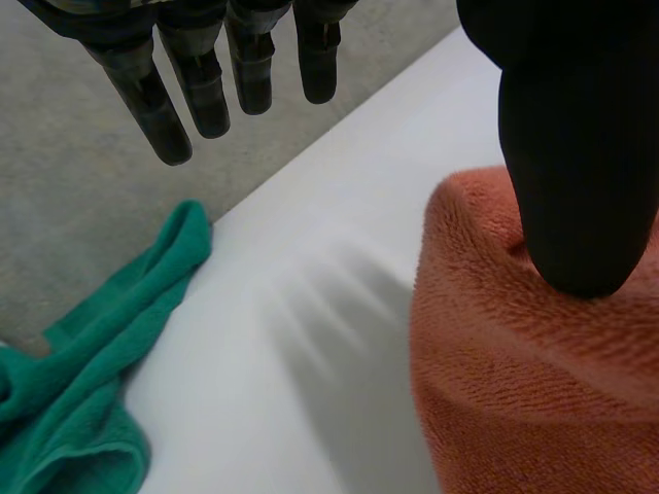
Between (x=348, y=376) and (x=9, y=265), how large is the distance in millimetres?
515

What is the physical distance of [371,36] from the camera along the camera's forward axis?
598 mm

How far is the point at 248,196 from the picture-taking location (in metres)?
0.598

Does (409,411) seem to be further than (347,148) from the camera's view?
No

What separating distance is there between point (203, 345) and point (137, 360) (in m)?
0.095

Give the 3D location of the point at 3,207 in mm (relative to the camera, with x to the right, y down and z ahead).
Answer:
(-402, -53, 493)

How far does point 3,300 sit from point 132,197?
8.35 inches

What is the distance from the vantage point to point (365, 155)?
0.452 metres

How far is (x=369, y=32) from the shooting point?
59.5cm

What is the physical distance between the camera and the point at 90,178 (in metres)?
0.518

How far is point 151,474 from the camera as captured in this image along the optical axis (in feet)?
0.836

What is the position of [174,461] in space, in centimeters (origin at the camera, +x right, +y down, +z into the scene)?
(-9.8, 13.3, 25.2)

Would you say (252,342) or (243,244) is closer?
(252,342)

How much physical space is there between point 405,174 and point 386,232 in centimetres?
7.9

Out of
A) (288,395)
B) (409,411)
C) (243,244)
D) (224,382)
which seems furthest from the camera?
(243,244)

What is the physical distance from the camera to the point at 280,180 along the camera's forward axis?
1.843 ft

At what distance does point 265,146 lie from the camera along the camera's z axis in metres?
0.590

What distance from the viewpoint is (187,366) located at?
12.89 inches

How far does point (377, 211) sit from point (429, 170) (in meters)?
0.057

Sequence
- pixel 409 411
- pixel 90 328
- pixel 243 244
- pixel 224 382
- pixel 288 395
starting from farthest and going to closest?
pixel 243 244 → pixel 90 328 → pixel 224 382 → pixel 288 395 → pixel 409 411

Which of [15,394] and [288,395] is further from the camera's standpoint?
[15,394]

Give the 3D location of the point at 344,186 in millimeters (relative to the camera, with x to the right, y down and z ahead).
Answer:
(14, -66, 419)

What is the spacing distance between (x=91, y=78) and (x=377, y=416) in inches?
20.24
